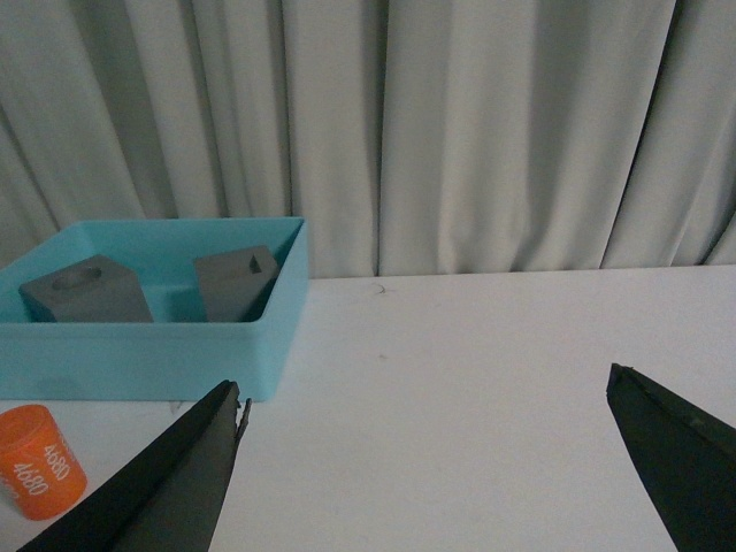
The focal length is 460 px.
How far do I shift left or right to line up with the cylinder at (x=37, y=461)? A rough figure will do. My estimate is 25 centimeters left.
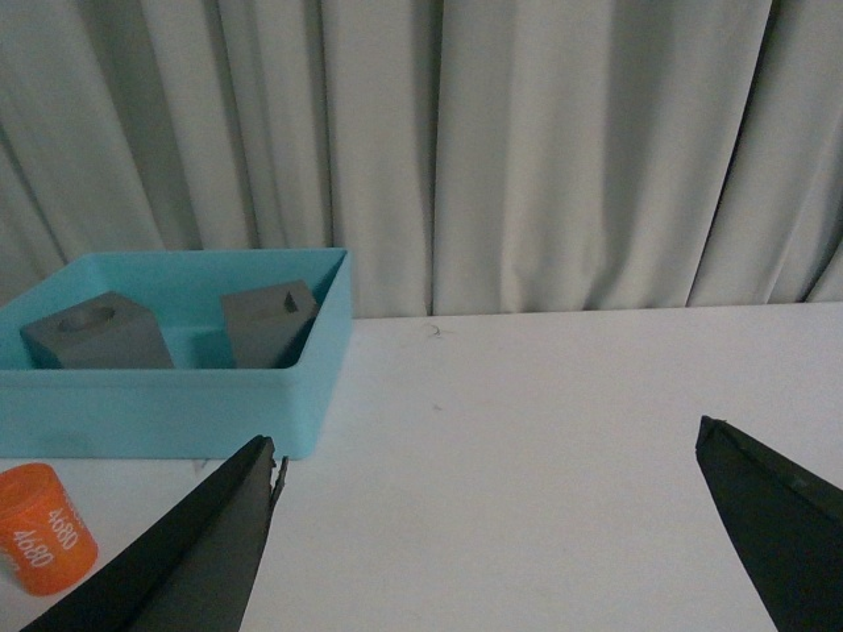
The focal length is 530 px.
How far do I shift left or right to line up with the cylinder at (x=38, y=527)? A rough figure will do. My estimate is 25 centimeters left.
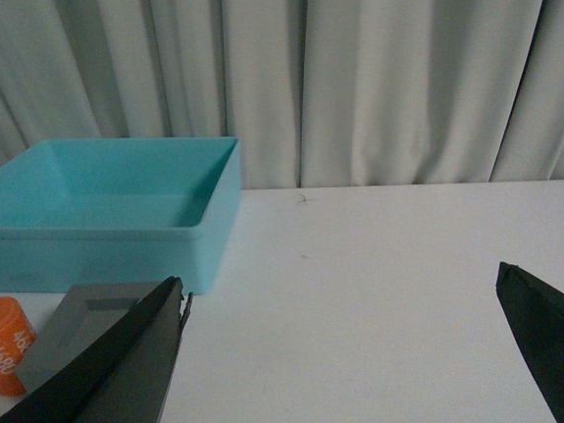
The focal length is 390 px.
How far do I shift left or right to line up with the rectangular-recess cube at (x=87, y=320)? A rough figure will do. My estimate is 19 centimeters left.
